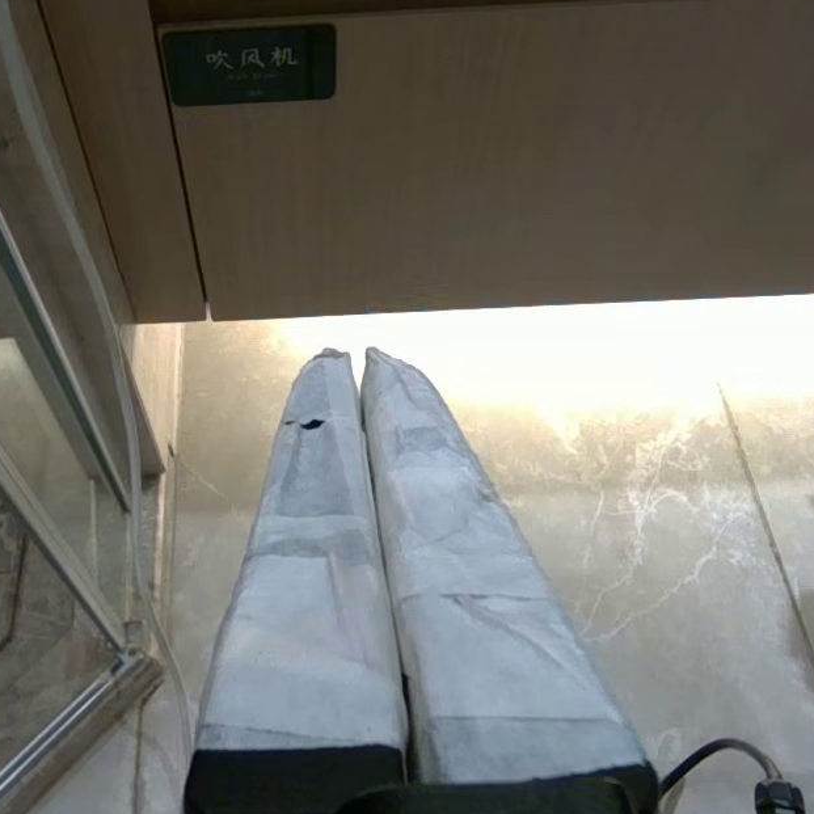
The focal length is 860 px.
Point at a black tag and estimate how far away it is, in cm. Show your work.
Location: (231, 66)
Edges: (166, 69), (335, 62)
Span in pixels = sqrt((335 - 166)^2 + (69 - 62)^2) = 169 px
Physical span: about 9.8 cm
Depth = focal length * physical span / span in pixels = 860 * 9.8 / 169 = 49.9 cm
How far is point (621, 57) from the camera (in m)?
0.50
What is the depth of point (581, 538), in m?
0.81
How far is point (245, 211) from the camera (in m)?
0.60
